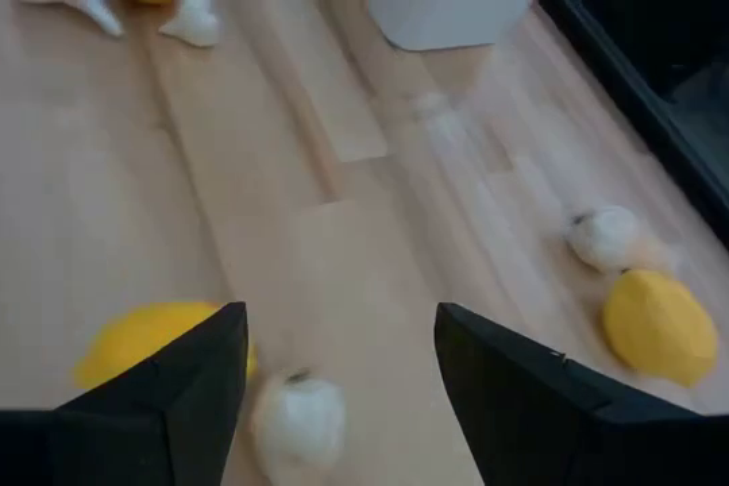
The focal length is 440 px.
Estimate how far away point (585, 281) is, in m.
0.30
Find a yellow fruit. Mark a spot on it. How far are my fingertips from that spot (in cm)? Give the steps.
Where the fingertips would meet: pixel (348, 321), depth ≈ 10.9 cm
Yellow fruit: pixel (659, 328), depth ≈ 24.4 cm
Forward = object depth - fingertip depth = 24.4 - 10.9 = 13.5 cm
Right of the fingertips ≈ 18.8 cm
Down from the fingertips ≈ 2.8 cm
Distance = √(forward² + right² + down²) = √(13.5² + 18.8² + 2.8²) = 23.3 cm
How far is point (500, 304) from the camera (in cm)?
26.9
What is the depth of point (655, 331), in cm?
24.5
